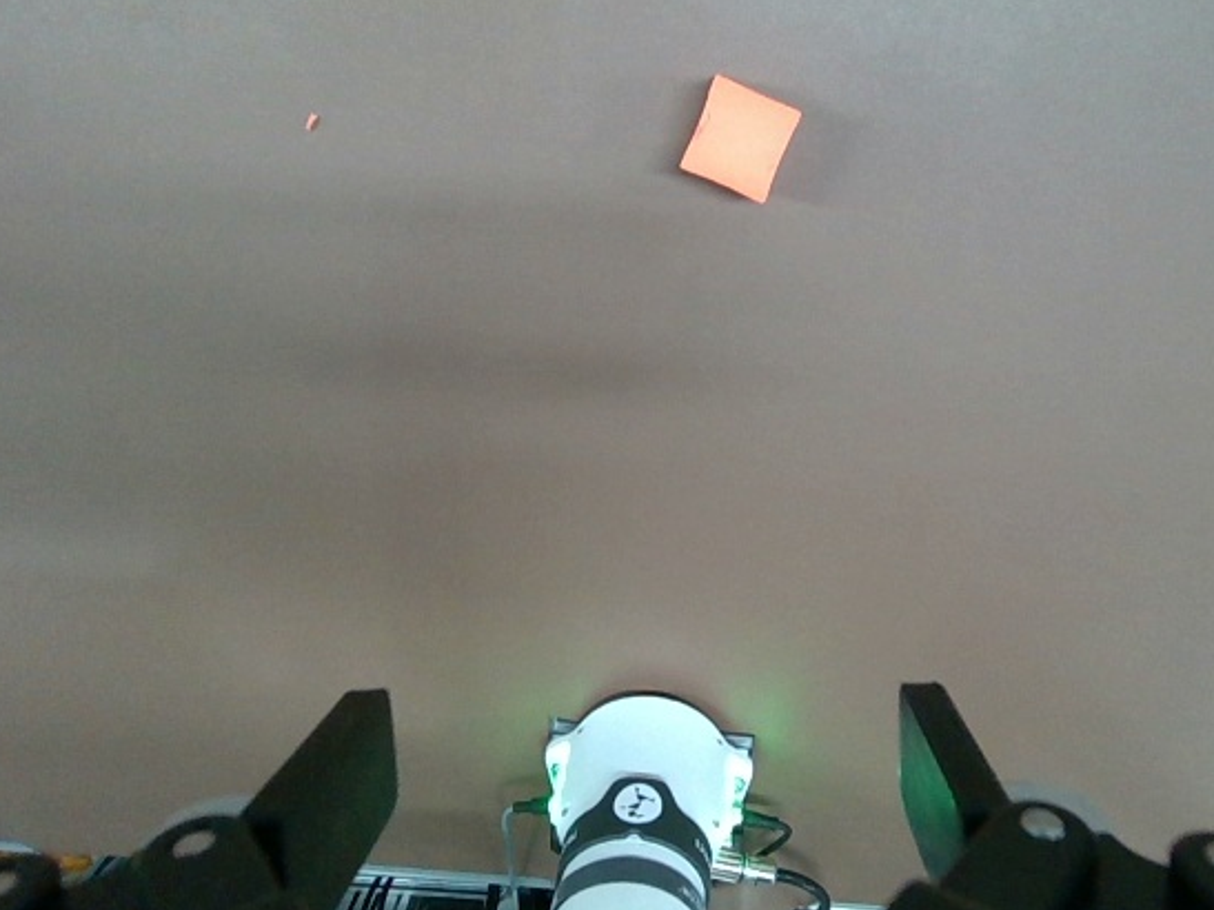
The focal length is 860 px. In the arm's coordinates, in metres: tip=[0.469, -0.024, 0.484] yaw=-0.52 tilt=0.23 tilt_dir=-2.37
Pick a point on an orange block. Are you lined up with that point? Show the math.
Orange block: at (746, 127)
Spot straight below the gripper: (726, 241)
Gap right in the image ≈ 0.015 m
Gap up in the image ≈ 0.082 m
Image right, in the arm's axes = (cos(yaw), sin(yaw)) = (cos(-0.52), sin(-0.52)) = (0.868, -0.497)
Image up, in the arm's axes = (-sin(yaw), cos(yaw)) = (0.497, 0.868)
Move = gap right · image right + gap up · image up = 0.015 · (0.868, -0.497) + 0.082 · (0.497, 0.868) = (0.054, 0.064) m
New position = tip + move = (0.469, -0.024) + (0.054, 0.064) = (0.523, 0.040) m
Distance to move = √(0.054² + 0.064²) = 0.084 m
Lined up (within 0.02 m)? 0.084 ≥ 0.02, so no
